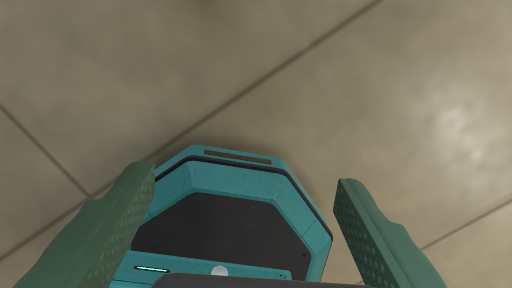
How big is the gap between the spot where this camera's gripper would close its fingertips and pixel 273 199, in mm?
559

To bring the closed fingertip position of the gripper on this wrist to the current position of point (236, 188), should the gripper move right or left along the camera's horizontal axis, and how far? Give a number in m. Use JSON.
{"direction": "left", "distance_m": 0.033}

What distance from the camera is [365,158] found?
0.87 metres

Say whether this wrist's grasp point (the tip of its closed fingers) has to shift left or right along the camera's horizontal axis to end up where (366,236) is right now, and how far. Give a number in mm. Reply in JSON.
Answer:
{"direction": "right", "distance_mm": 42}

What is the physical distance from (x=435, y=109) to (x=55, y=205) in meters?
0.90

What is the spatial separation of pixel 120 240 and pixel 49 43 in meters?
0.77

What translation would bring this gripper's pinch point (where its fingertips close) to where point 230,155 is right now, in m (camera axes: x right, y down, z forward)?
(-0.048, 0.004, 0.598)

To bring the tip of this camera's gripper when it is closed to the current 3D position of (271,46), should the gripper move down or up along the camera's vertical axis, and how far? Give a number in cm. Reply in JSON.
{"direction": "up", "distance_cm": 22.0}

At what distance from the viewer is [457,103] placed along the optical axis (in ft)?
2.73

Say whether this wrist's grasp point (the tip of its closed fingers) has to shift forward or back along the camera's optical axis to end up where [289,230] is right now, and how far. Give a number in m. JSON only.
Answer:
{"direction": "forward", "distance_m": 0.576}

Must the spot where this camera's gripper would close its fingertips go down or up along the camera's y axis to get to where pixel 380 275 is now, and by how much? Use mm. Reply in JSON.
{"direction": "down", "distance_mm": 20}

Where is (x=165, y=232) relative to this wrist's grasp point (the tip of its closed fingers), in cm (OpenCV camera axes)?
(-17.3, 15.4, 56.6)

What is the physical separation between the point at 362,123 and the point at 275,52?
9.97 inches

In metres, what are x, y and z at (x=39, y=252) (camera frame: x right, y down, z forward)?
(-0.535, 0.268, 0.926)

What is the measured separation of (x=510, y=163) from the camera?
0.89 metres

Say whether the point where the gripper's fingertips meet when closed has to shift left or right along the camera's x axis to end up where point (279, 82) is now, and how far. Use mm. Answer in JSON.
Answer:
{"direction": "right", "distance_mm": 54}

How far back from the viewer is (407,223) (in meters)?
0.94

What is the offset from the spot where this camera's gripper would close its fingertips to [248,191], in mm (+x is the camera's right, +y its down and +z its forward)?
(-10, 72, 549)

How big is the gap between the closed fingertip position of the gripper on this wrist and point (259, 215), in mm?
574

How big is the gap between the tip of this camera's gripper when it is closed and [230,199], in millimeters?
554
